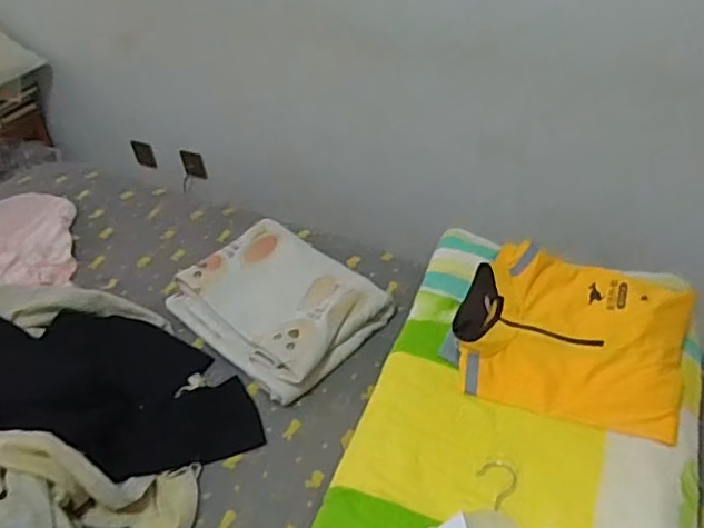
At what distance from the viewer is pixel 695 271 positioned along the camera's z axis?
186.2 centimetres

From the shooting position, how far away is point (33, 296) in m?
1.32

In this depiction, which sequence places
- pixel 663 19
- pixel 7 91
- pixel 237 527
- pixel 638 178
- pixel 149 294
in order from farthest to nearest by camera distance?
pixel 7 91 > pixel 638 178 > pixel 663 19 > pixel 149 294 > pixel 237 527

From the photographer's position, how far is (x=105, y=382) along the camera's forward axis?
1210mm

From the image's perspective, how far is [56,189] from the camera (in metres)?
1.83

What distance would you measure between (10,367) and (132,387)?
0.22 meters

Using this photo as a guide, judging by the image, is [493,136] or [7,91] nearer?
[493,136]

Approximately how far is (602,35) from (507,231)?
73.6 cm

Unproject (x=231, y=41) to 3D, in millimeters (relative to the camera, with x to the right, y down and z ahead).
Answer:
(-460, -856, 2455)

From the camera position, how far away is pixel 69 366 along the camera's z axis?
1.23 m

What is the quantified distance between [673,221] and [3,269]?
70.61 inches

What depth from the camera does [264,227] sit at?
1.44m

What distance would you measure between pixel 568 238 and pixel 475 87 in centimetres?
59.5

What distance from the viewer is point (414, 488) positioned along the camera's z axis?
3.006 ft

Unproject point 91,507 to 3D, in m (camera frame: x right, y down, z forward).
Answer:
(-0.423, 0.397, 1.038)

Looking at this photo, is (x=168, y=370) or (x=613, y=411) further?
(x=168, y=370)

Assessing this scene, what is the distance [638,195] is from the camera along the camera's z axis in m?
1.88

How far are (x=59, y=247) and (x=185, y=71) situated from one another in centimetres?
125.3

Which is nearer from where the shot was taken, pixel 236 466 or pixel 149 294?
pixel 236 466

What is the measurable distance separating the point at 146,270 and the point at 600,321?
3.281 ft

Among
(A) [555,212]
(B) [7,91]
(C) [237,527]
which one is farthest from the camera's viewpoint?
(B) [7,91]

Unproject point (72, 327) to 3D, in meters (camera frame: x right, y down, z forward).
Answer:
(-0.557, 0.127, 1.280)

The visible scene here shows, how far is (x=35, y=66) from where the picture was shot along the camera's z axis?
2.59 metres
